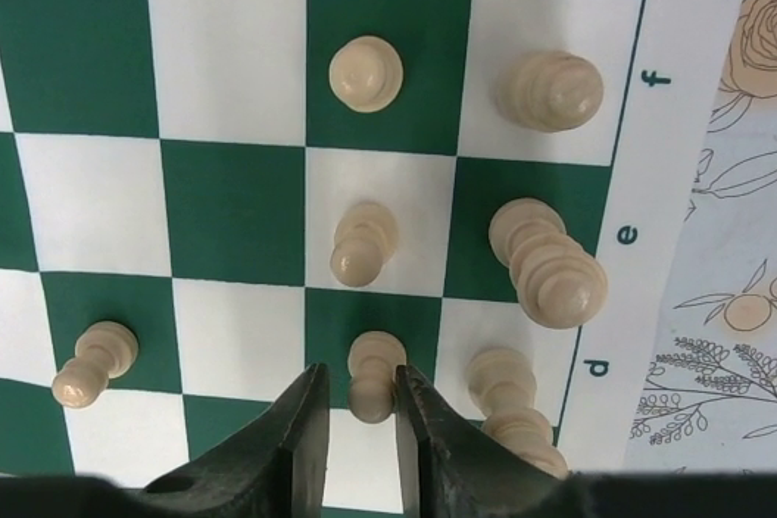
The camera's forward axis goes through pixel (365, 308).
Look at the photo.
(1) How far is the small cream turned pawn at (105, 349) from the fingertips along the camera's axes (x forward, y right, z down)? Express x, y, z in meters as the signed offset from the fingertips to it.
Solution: (0.007, -0.069, -0.008)
